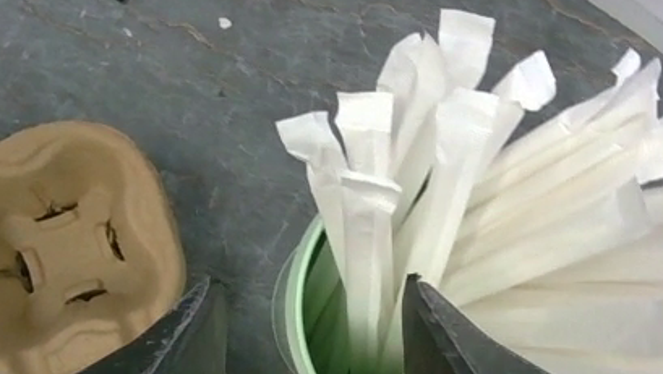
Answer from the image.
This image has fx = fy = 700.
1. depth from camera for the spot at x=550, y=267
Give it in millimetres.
205 mm
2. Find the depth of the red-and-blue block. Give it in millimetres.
I can't tell, because I don't see any red-and-blue block.
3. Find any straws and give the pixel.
x=545, y=232
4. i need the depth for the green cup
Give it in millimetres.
236 mm
